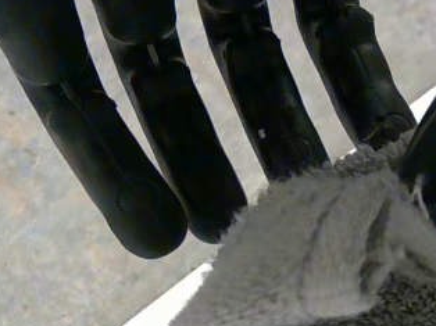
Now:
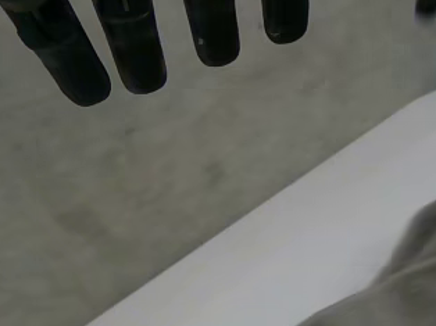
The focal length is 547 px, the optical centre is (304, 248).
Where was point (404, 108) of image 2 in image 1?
out of view
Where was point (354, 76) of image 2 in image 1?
out of view
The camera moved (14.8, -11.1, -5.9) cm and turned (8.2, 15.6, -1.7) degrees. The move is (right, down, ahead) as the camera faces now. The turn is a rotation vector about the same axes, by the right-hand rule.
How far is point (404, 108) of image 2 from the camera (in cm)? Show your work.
Match in image 1: out of view, so can't triangulate
Depth by eye ≈ 90.5 cm
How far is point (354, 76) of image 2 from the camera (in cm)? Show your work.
Match in image 1: out of view, so can't triangulate
Depth by eye ≈ 85.2 cm
